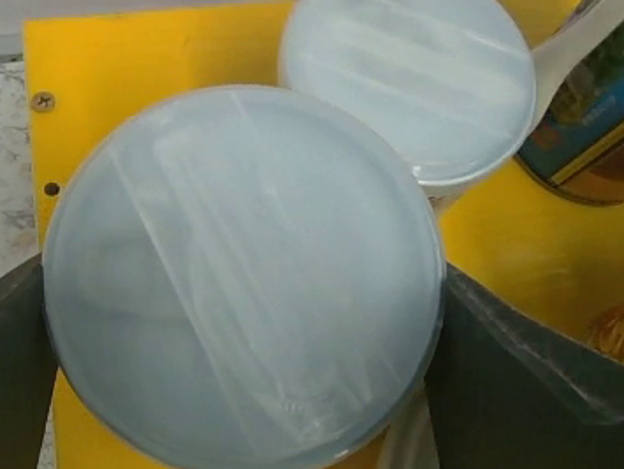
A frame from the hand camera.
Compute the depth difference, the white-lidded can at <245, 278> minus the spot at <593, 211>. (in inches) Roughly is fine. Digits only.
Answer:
-5
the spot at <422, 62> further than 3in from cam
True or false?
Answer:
True.
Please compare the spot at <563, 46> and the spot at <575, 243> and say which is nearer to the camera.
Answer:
spot at <563, 46>
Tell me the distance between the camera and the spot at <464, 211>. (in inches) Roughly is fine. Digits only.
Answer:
10
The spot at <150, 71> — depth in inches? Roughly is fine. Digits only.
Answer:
9
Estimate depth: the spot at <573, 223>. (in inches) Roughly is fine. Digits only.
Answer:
10
